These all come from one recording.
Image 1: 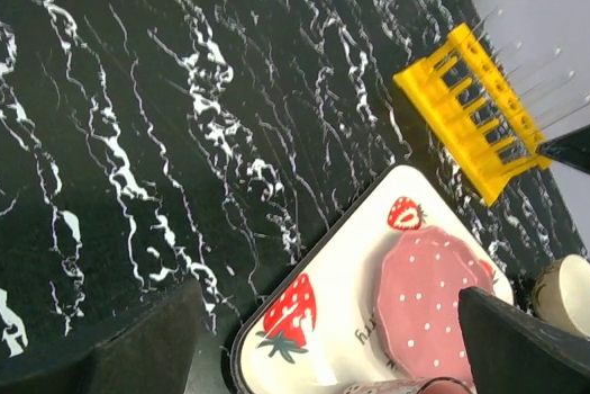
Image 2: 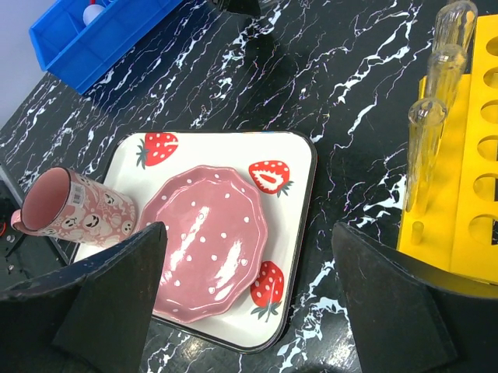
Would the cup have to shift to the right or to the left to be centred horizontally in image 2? right
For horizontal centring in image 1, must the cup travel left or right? left
